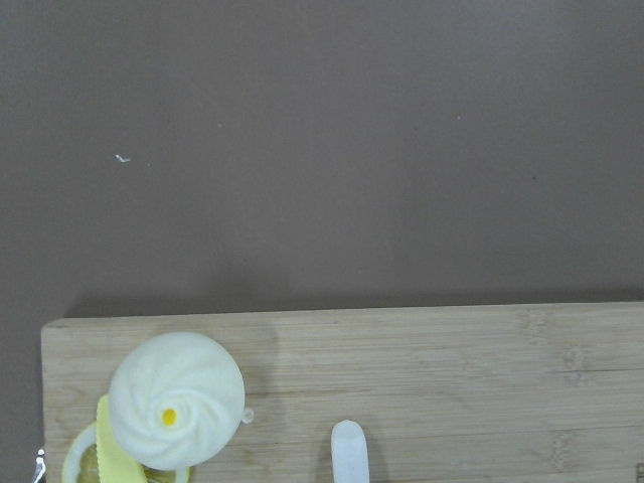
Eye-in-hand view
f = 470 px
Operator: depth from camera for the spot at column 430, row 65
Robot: 25.4 centimetres
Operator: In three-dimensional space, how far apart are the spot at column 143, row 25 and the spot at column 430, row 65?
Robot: 15.2 centimetres
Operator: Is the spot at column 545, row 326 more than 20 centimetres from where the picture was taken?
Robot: yes
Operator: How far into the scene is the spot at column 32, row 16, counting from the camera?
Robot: 23.7 centimetres
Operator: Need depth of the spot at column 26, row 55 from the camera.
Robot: 23.6 centimetres
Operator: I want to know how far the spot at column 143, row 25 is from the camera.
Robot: 24.1 centimetres
